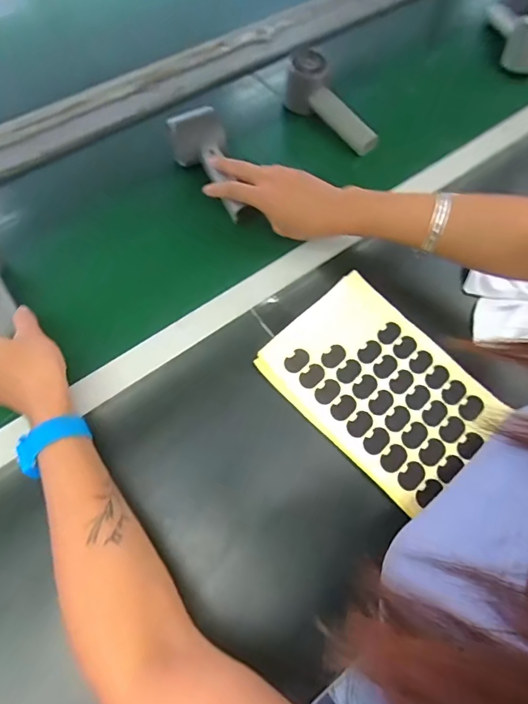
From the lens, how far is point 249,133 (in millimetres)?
654

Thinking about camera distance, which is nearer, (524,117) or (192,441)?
(192,441)

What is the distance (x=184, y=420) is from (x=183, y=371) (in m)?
0.05

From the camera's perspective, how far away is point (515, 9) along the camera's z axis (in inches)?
25.58

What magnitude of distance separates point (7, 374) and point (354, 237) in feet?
1.16

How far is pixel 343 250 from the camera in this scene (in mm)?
487

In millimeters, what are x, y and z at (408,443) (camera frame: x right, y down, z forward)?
(140, 89, 422)

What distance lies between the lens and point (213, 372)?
16.74 inches

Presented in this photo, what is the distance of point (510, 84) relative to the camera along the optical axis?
28.68 inches

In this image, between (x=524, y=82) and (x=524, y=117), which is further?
(x=524, y=82)

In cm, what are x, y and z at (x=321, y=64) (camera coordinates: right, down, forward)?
(7.6, -38.1, 57.9)

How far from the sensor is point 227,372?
0.43 meters

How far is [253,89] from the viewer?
626 mm

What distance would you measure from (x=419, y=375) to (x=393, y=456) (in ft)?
0.30

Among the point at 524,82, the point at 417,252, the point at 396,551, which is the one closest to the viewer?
the point at 396,551

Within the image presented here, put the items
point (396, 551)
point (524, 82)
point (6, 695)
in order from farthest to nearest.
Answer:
point (524, 82) → point (6, 695) → point (396, 551)

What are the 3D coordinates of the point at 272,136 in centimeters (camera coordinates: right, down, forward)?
(1.3, -31.5, 63.8)

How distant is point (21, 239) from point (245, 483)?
1.633 ft

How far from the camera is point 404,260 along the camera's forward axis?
0.48 m

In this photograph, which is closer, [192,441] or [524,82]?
[192,441]

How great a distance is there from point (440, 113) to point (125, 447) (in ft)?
2.69

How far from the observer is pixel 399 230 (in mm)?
466

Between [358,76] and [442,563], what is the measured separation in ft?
2.93
